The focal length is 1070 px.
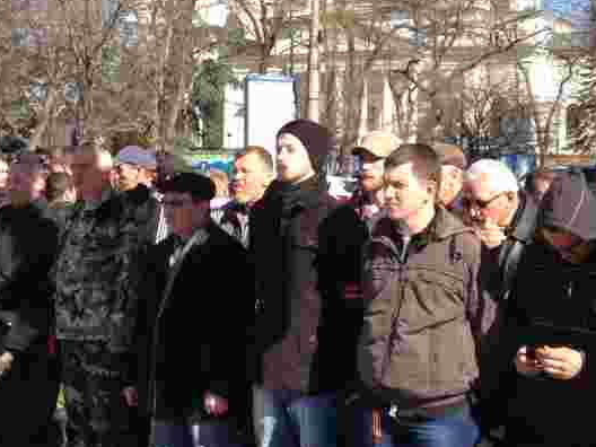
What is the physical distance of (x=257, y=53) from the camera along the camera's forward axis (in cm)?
4299

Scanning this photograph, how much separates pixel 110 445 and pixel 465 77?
44.2 metres

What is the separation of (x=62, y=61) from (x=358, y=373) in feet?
86.2

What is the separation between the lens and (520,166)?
47.5m

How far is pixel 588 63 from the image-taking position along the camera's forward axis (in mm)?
32564

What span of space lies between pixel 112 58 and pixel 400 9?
16791mm

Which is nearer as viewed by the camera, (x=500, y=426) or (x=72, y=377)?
(x=500, y=426)

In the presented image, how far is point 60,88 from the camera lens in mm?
29730

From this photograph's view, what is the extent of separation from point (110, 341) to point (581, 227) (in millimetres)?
2649

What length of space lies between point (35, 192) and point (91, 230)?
34.9 inches

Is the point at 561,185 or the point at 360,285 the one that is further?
the point at 360,285

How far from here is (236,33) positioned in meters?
39.2

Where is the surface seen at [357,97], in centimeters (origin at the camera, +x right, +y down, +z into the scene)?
(246, -523, 4436)

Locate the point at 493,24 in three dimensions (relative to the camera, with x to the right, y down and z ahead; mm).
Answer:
(7903, -8054, 43225)

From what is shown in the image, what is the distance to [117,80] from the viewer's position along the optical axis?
31814 millimetres

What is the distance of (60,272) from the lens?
5.64m

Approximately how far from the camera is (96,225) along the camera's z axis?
18.2 ft

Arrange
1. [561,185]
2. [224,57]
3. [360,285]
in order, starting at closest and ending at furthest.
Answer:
[561,185] < [360,285] < [224,57]

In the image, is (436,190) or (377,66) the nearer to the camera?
(436,190)

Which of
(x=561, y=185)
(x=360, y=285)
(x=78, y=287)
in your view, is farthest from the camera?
(x=78, y=287)

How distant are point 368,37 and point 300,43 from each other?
376 cm

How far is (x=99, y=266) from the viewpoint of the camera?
5.51 meters

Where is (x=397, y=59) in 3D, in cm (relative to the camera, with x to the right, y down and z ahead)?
(439, -723, 4699)
